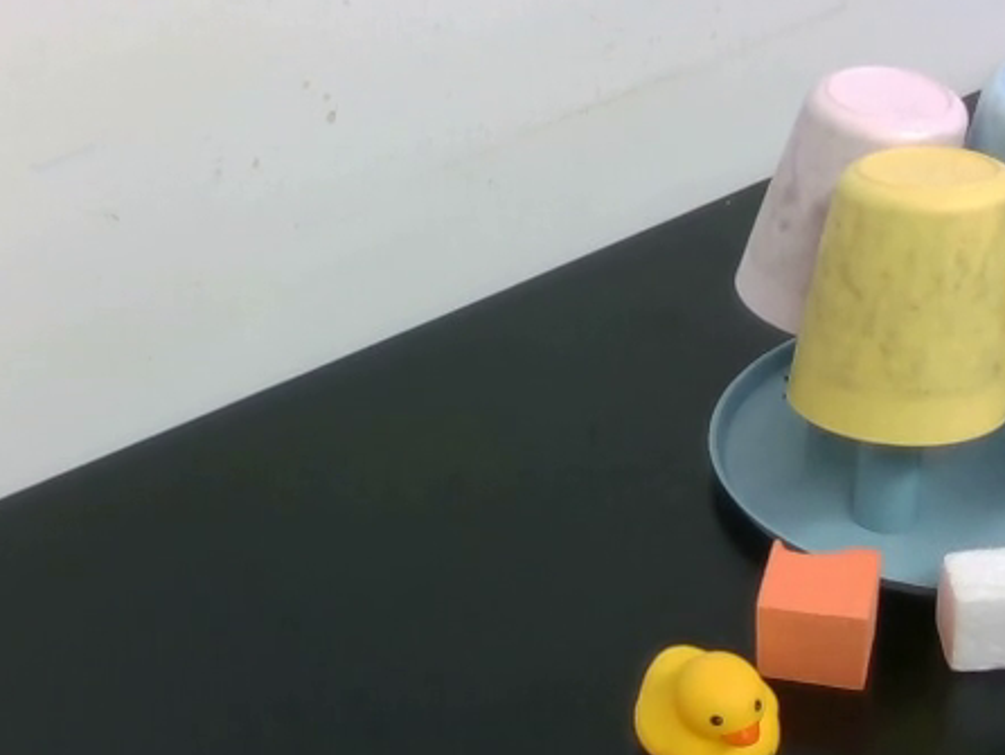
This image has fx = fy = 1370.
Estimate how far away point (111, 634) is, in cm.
55.7
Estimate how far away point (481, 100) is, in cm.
68.2
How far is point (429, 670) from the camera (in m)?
0.515
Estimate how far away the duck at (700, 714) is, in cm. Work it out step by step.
Actual span ≈ 4.5 cm
Endpoints: (636, 714), (776, 714)
Span in pixels = 776 - 636 = 140 px
Depth = focal length · actual span / span in pixels = 1370 · 4.5 / 140 = 44.0 cm
